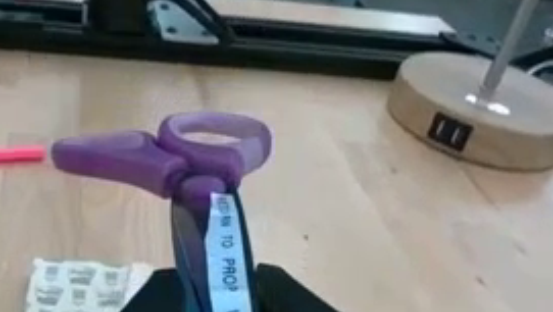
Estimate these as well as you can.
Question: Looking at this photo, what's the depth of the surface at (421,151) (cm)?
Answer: 51.8

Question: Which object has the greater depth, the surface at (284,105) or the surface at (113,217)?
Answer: surface at (284,105)

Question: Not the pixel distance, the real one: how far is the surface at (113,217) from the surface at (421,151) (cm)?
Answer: 25.2

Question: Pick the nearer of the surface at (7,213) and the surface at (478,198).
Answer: surface at (7,213)

